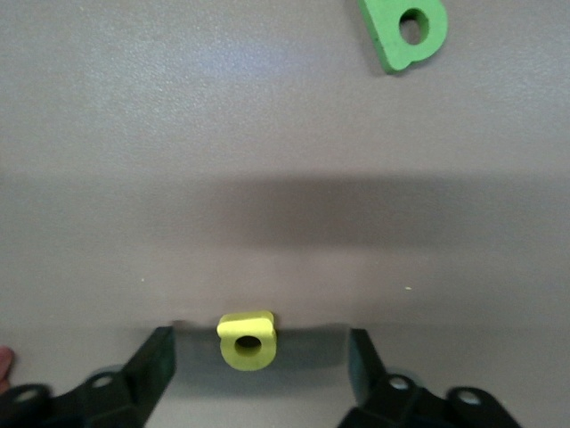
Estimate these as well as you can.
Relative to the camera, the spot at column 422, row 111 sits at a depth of thirteen centimetres.
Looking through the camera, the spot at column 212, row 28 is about thirteen centimetres away.
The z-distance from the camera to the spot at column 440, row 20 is twelve centimetres.
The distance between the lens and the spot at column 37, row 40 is thirteen centimetres.
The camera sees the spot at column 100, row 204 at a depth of fourteen centimetres.
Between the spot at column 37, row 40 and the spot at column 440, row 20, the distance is fifteen centimetres.
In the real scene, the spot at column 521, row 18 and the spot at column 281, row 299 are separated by fourteen centimetres, point to point.
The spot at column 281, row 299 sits fifteen centimetres from the camera.
